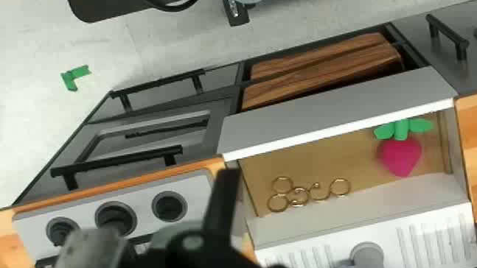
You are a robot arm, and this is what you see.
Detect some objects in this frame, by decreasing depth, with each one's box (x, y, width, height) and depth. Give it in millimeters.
wooden cutting board: [242, 33, 160, 77], 1074 mm
green plastic piece: [374, 119, 60, 22], 806 mm

